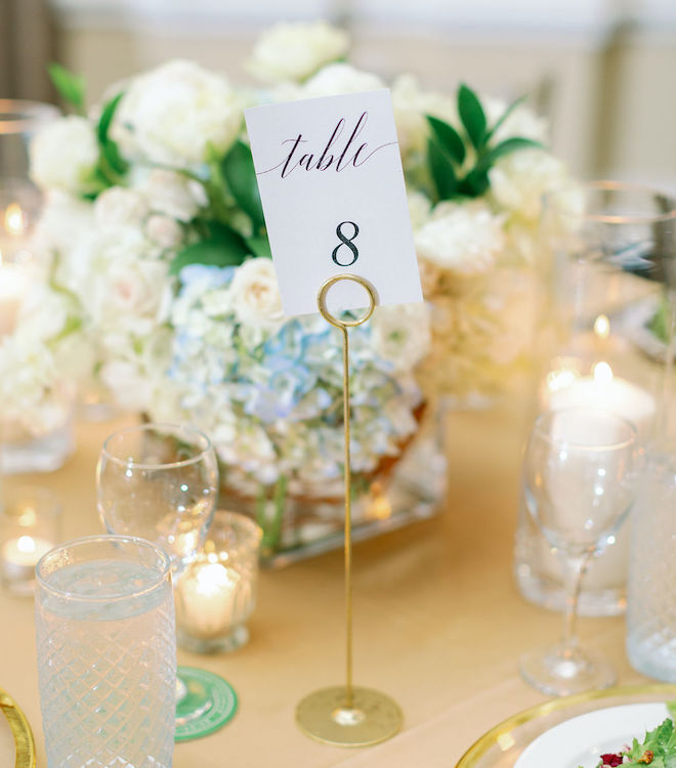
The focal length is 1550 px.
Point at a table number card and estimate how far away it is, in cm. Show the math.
Location: (335, 199)
Endpoints: (308, 100), (362, 305)
Span in the image = √((362 − 308)² + (305 − 100)²) = 212 px
Physical span ≈ 12.1 cm
Distance = focal length × physical span / span in the image = 1550 × 12.1 / 212 = 88.5 cm
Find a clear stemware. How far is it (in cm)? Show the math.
Location: (162, 503)
Endpoints: (148, 425), (195, 716)
Span in the image = √((195 − 148)² + (716 − 425)²) = 295 px
Physical span ≈ 18.0 cm
Distance = focal length × physical span / span in the image = 1550 × 18.0 / 295 = 94.6 cm
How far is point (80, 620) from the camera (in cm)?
81.1
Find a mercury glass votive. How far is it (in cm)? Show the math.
Location: (219, 587)
Endpoints: (201, 652), (240, 514)
Span in the image = √((240 − 201)² + (652 − 514)²) = 143 px
Physical span ≈ 9.6 cm
Distance = focal length × physical span / span in the image = 1550 × 9.6 / 143 = 104.1 cm
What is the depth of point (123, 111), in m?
1.167
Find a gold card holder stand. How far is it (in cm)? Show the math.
Location: (349, 699)
Endpoints: (345, 273), (349, 744)
Span in the image = √((349 − 345)² + (744 − 273)²) = 471 px
Physical span ≈ 29.3 cm
Distance = focal length × physical span / span in the image = 1550 × 29.3 / 471 = 96.4 cm
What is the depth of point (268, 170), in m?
0.874
